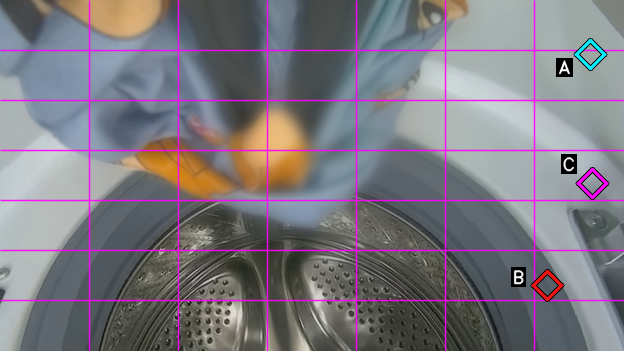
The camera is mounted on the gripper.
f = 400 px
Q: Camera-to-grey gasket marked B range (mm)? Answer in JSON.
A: {"result_mm": 230}
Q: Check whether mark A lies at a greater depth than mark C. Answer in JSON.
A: {"result": true}
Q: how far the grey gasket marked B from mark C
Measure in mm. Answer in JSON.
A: {"result_mm": 91}
